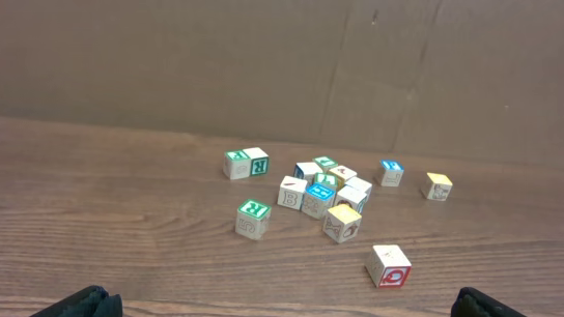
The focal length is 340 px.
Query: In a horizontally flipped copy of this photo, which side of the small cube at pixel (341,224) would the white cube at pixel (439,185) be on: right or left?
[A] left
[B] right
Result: A
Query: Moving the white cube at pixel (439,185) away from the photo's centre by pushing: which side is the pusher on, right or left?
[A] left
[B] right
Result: A
